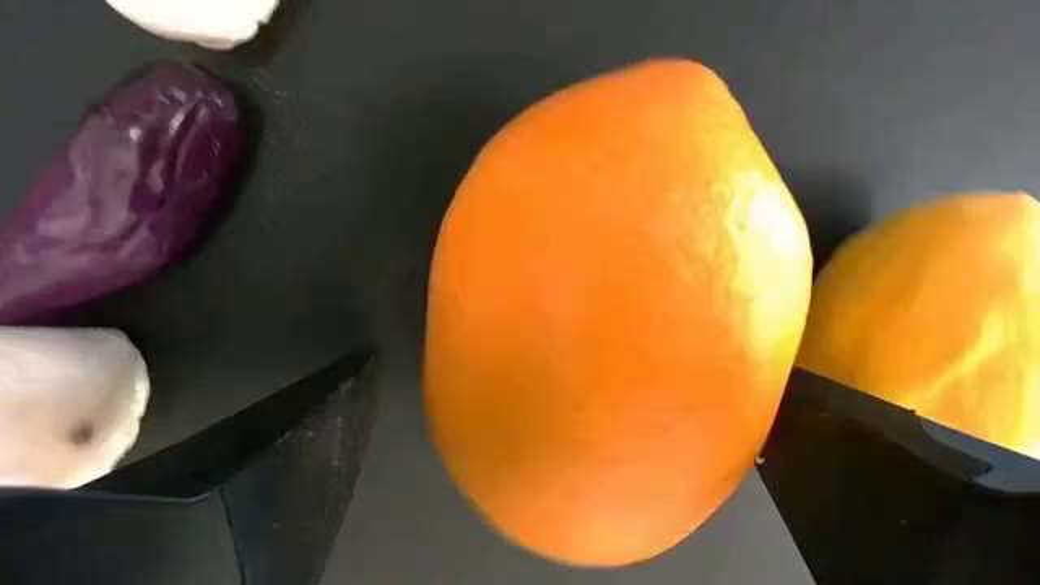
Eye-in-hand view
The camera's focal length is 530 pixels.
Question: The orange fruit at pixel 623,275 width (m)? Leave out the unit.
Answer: 0.052

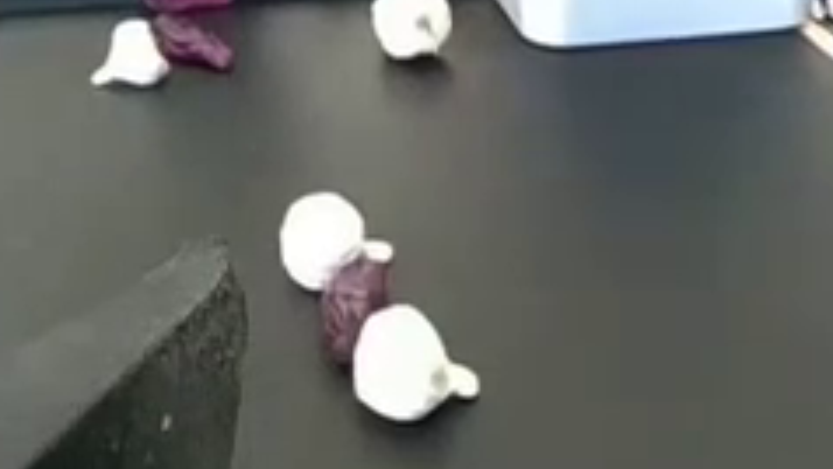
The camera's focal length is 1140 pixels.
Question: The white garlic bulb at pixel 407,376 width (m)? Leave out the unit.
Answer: 0.030

